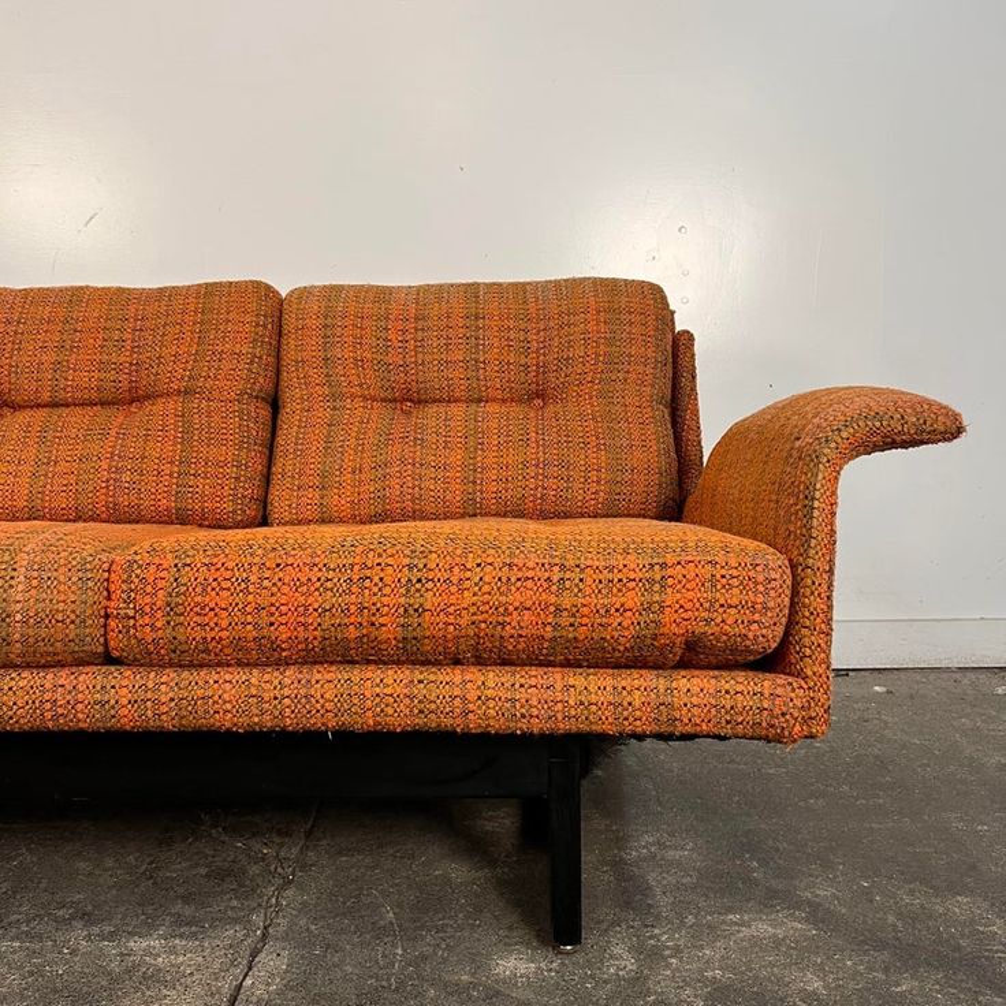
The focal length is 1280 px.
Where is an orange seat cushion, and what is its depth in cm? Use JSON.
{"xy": [453, 595], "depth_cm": 115.5}
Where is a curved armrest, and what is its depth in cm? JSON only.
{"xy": [803, 499], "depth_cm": 119.8}
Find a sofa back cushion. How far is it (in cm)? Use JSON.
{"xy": [473, 402], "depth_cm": 169.5}
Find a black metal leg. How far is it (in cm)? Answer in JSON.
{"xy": [565, 841], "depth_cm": 118.5}
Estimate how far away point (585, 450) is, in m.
1.638
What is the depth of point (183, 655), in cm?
117.7
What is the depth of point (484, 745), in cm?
120.7
